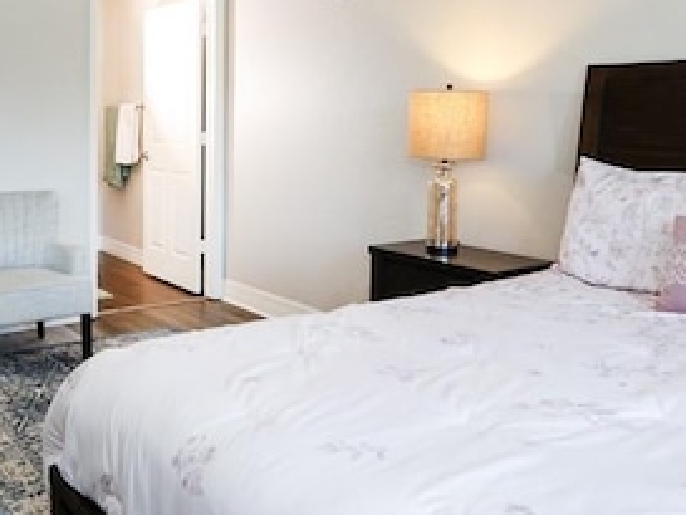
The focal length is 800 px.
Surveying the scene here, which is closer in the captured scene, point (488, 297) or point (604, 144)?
point (488, 297)

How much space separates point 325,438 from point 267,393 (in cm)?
25

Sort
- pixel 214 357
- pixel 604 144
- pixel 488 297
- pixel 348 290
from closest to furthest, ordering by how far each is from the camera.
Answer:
pixel 214 357 < pixel 488 297 < pixel 604 144 < pixel 348 290

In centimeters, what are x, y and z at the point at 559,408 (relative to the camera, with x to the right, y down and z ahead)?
(40, 29, 169)

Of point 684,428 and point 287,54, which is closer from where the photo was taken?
point 684,428

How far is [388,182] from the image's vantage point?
438cm

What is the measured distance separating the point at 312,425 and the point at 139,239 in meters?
5.25

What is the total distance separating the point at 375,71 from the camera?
4.34m

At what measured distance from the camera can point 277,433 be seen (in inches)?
58.6

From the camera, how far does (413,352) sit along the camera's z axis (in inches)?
79.8

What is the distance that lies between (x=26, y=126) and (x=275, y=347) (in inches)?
122

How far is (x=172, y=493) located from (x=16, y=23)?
3657 millimetres

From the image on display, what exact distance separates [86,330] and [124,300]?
1.28 metres

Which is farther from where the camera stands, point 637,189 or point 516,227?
point 516,227

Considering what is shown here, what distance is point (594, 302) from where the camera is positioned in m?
2.71

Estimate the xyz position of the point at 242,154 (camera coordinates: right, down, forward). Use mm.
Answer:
(-679, -685, 5217)

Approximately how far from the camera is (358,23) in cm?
439

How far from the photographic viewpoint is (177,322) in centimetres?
491

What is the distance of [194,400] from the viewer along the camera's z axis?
5.34 feet

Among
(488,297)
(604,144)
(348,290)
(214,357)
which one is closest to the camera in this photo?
(214,357)

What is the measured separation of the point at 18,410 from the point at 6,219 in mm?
1327

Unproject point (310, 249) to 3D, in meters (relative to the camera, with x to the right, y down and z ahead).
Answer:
(-0.22, -0.05, 4.84)

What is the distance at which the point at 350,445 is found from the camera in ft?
4.71
